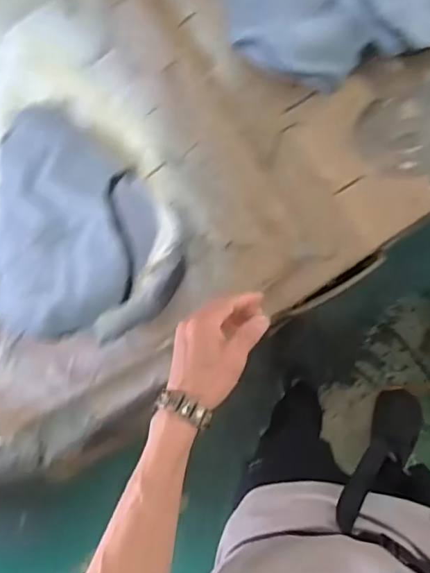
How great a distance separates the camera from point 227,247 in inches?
27.26

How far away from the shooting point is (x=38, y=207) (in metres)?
0.612

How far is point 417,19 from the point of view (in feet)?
2.037

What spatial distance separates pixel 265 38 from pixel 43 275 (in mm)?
458

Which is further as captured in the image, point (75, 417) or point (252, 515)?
point (75, 417)

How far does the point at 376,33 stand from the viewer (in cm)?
62.0

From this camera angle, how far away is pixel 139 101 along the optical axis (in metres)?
0.753

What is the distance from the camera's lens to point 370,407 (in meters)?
1.378

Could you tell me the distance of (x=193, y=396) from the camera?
0.472 meters

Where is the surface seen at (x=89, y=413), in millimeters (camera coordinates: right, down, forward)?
(-189, 192, 796)

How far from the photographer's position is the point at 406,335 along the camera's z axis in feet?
4.428

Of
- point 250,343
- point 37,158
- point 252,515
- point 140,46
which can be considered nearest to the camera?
point 250,343

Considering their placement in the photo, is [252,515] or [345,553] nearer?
[345,553]

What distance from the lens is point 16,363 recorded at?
784mm

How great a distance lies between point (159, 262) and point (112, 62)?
0.336m

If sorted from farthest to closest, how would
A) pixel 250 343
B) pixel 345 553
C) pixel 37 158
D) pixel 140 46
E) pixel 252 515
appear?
pixel 140 46 > pixel 37 158 > pixel 252 515 > pixel 250 343 > pixel 345 553

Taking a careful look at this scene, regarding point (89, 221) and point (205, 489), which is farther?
point (205, 489)

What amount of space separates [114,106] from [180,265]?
0.274 metres

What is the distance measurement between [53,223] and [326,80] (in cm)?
41.9

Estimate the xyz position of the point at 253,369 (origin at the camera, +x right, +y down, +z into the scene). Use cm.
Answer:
(11.0, 22.8, 140.3)

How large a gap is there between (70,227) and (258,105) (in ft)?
1.037

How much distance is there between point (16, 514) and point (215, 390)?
1459 millimetres

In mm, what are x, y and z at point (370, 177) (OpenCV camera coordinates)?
(218, -153, 674)
